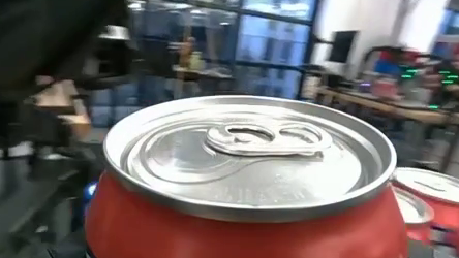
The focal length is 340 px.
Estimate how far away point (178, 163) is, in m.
0.073
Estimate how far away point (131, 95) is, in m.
3.780
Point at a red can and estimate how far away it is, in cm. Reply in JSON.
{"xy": [415, 207], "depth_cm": 18.2}
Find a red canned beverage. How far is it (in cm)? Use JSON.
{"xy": [244, 225], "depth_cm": 5.9}
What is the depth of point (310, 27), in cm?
449.0
